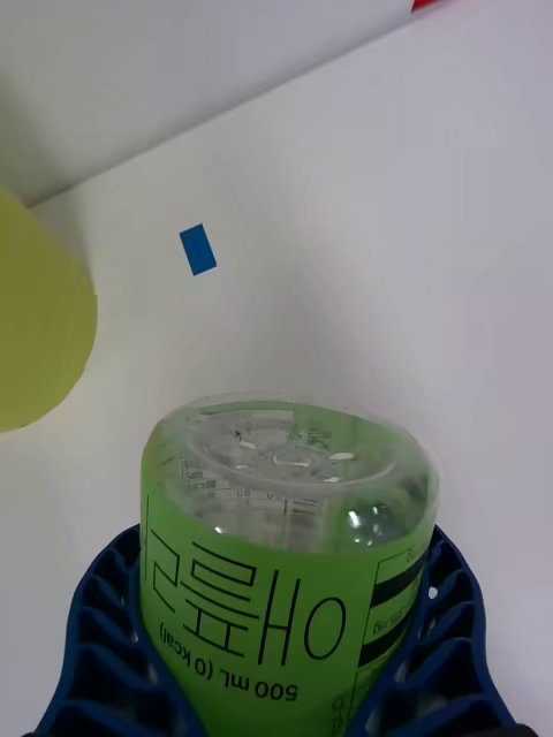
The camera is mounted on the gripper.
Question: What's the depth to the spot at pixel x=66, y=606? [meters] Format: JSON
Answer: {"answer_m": 0.289}

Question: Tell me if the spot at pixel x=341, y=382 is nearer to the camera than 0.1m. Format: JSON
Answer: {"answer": false}

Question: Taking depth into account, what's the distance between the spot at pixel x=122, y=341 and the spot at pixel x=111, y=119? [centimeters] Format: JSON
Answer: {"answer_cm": 16.5}

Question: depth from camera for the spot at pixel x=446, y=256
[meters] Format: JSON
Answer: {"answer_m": 0.302}

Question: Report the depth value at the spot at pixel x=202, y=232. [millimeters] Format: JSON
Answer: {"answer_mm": 336}

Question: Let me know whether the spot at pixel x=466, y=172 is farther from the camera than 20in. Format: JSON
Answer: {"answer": false}

